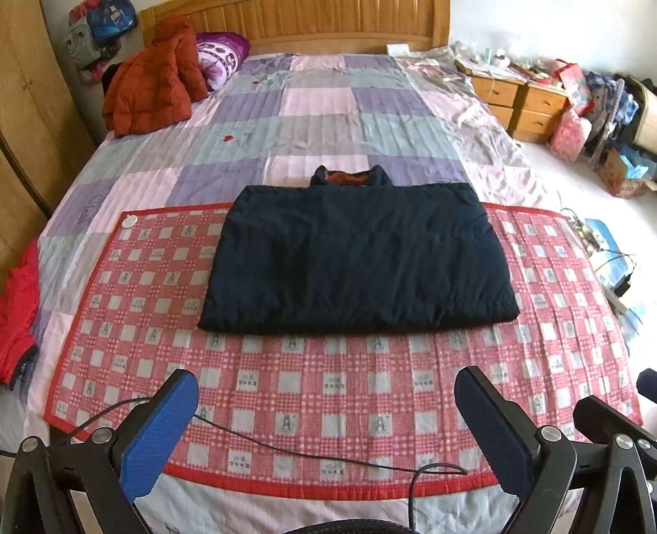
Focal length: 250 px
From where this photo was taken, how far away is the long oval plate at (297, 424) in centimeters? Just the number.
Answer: Long oval plate not visible
The dark navy padded jacket at (357, 259) — depth in centimeters? Just the number.
Answer: 52.4
how far apart the surface at (528, 202) and the red checked mat at (341, 403)
[centimeters] Just the number.
Answer: 77.6
Locate an orange-red jacket with one point.
Answer: (154, 82)
